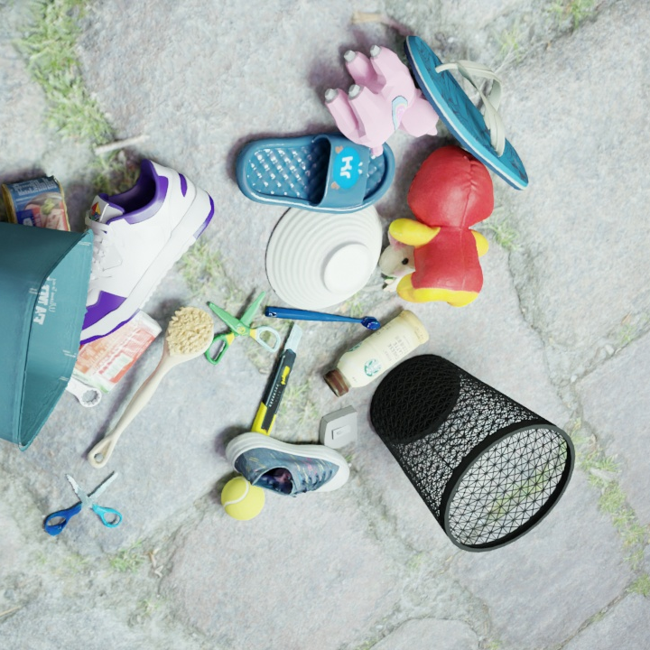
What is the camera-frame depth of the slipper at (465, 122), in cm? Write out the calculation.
Edges: (404, 42), (525, 188)
True size parallel to the image plane ≈ 24.2 cm
Size in the image = √((525 - 404)² + (188 - 42)²) = 190 px
Focal length ≈ 830 px
Depth = focal length · true size / size in the image = 830 · 24.2 / 190 = 105.7 cm
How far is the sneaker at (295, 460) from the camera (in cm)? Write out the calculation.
Edges: (225, 455), (348, 478)
True size parallel to the image plane ≈ 18.7 cm
Size in the image = √((348 - 225)² + (478 - 455)²) = 125 px
Depth = focal length · true size / size in the image = 830 · 18.7 / 125 = 124.2 cm
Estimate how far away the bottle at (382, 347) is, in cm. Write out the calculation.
Edges: (329, 387), (421, 321)
True size parallel to the image plane ≈ 16.7 cm
Size in the image = √((421 - 329)² + (387 - 321)²) = 113 px
Depth = focal length · true size / size in the image = 830 · 16.7 / 113 = 122.7 cm
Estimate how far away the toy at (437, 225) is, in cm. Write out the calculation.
Edges: (449, 145), (428, 302)
True size parallel to the image plane ≈ 21.2 cm
Size in the image = √((449 - 428)² + (302 - 145)²) = 158 px
Depth = focal length · true size / size in the image = 830 · 21.2 / 158 = 111.4 cm
